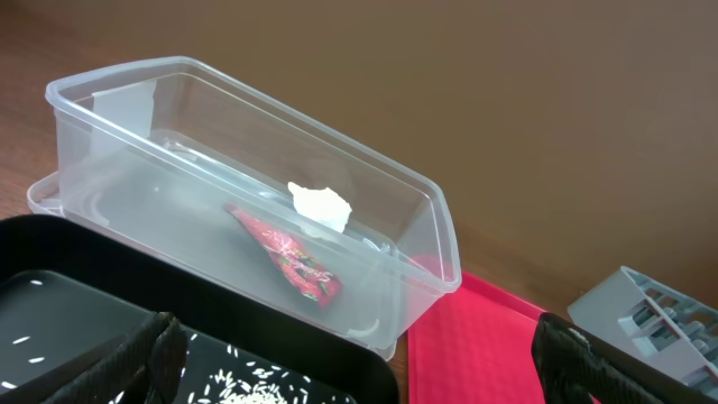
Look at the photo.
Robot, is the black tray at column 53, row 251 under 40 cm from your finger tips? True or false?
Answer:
true
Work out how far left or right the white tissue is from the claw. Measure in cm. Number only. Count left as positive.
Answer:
4.1
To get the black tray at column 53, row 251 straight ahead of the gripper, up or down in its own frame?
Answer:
down
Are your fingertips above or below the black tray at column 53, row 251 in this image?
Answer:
below
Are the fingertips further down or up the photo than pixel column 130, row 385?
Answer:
up
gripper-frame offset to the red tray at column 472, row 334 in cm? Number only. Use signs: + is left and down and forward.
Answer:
-12.2, 23.1, 22.1
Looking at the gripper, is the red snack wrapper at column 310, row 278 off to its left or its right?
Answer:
left
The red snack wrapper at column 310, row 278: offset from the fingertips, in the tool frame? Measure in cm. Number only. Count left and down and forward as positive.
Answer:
3.8, 10.5, 15.6
